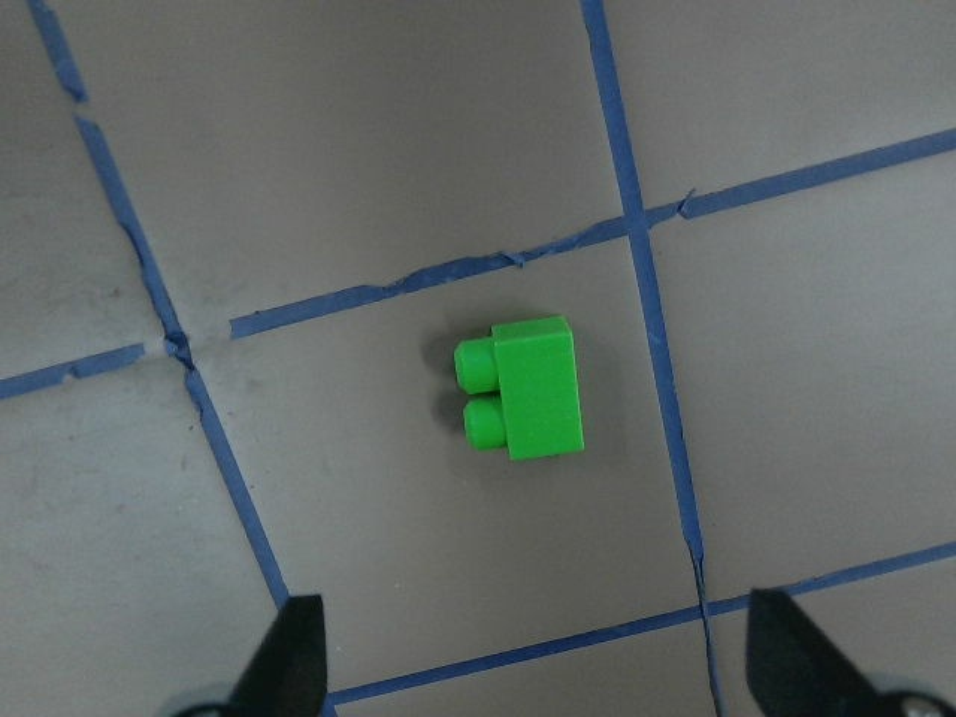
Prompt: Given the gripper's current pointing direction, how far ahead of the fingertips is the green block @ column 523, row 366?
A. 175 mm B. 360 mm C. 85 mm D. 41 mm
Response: A

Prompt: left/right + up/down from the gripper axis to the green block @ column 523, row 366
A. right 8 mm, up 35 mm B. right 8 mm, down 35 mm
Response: A

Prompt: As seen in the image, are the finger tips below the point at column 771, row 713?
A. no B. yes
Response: A

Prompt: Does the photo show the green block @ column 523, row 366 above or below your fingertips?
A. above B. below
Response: A

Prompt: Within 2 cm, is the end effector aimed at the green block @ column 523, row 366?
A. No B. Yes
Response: A

